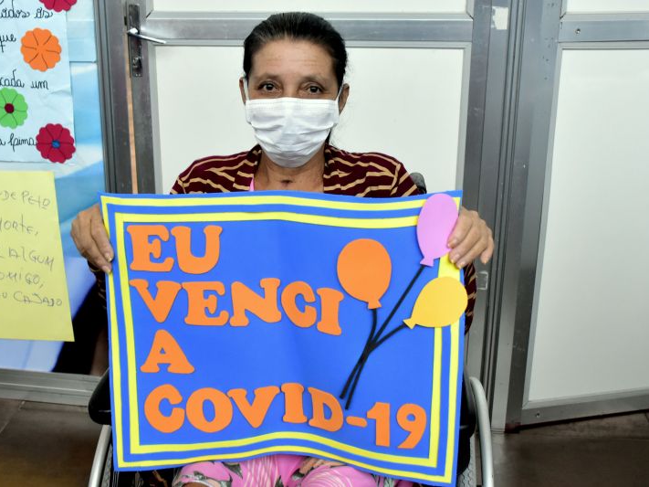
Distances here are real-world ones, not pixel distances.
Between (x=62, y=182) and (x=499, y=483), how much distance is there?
1775mm

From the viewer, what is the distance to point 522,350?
2392mm

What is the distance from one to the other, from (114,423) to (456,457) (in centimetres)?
63

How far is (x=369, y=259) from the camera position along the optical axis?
1.18 metres

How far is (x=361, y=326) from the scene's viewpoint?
120cm

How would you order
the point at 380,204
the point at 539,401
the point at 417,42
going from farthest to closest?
the point at 539,401 > the point at 417,42 > the point at 380,204

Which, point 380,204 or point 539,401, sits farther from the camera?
point 539,401

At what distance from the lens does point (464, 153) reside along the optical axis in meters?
2.18

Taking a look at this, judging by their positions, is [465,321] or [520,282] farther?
[520,282]

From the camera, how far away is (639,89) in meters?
2.17

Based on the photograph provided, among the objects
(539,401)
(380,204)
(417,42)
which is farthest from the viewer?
(539,401)

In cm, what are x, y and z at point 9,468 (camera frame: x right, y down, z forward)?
(-106, 75, 225)

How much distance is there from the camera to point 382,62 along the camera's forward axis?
6.93 ft

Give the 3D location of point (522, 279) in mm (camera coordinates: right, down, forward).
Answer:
(671, 121, 2309)

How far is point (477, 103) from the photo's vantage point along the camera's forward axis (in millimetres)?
2130

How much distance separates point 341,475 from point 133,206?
63 centimetres

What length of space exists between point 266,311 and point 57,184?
1.39 metres

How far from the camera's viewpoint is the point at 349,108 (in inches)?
85.0

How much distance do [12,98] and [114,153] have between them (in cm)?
37

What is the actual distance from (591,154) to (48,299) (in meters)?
1.92

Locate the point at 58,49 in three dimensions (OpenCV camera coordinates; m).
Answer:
(-0.86, -0.62, 2.17)

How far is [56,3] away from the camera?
213cm

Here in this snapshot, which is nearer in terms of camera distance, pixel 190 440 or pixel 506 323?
pixel 190 440
